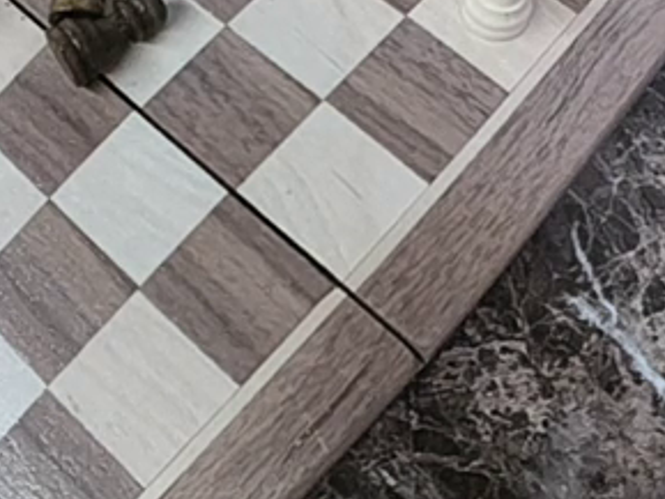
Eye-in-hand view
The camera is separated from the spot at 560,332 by 187 mm.
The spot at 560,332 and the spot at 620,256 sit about 26 mm from each other.
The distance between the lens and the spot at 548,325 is 187 mm.
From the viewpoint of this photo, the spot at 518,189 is 169 mm away.
